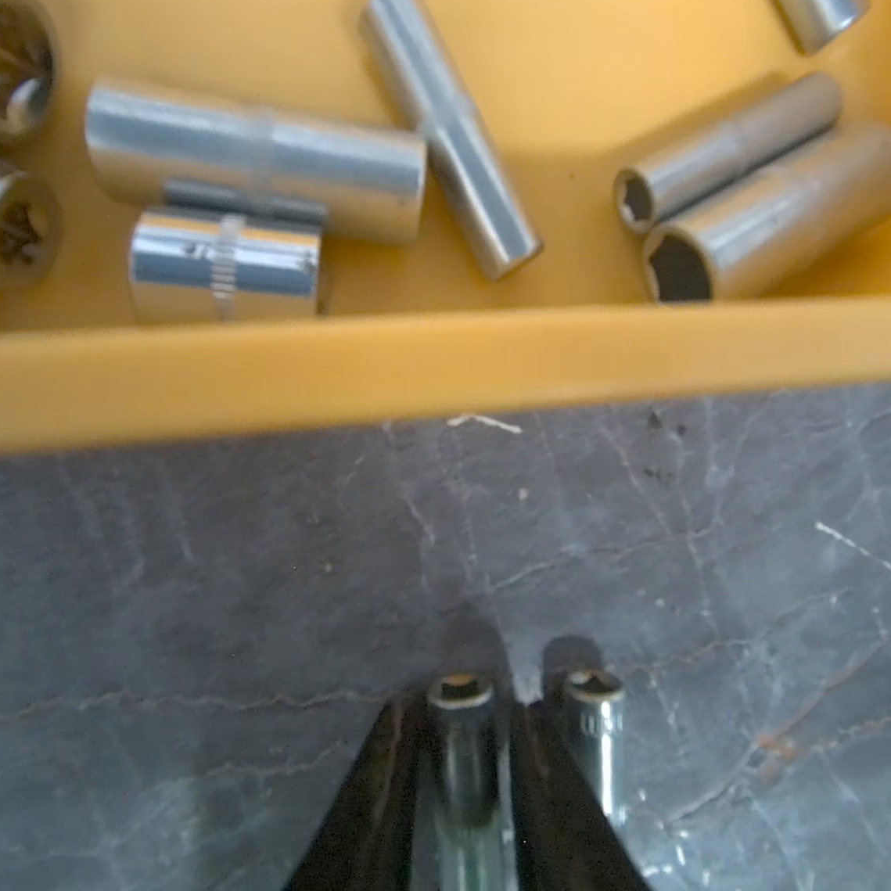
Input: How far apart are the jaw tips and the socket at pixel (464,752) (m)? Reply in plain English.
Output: The socket at pixel (464,752) lies roughly 0.005 m from the fingertips.
